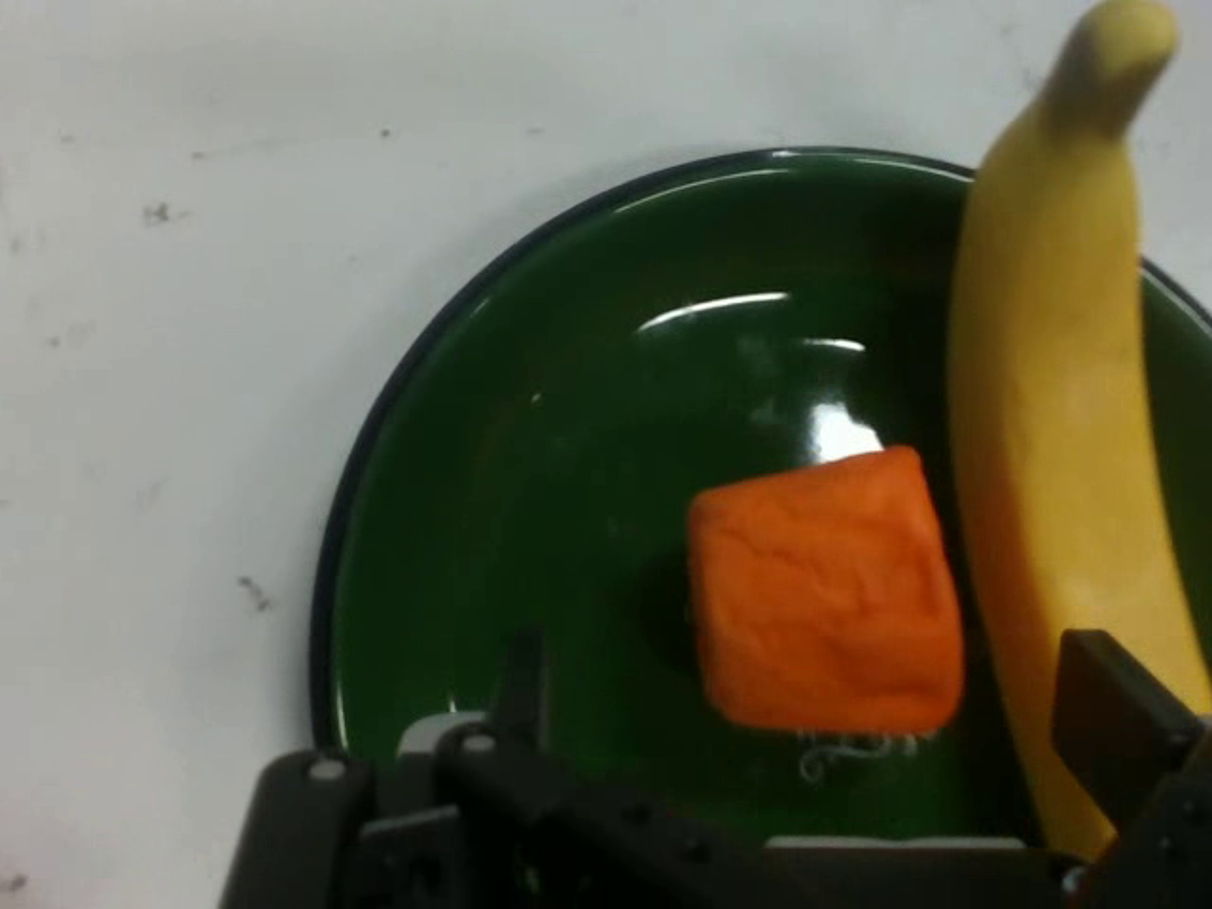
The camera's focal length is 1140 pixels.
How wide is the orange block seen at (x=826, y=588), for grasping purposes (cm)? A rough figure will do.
5 cm or so.
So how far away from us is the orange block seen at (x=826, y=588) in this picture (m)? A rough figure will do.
0.22 m from the camera.
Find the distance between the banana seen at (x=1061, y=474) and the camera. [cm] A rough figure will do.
Somewhere near 24 cm.
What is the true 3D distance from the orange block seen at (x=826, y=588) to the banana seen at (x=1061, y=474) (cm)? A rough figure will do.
Around 6 cm, point to point.
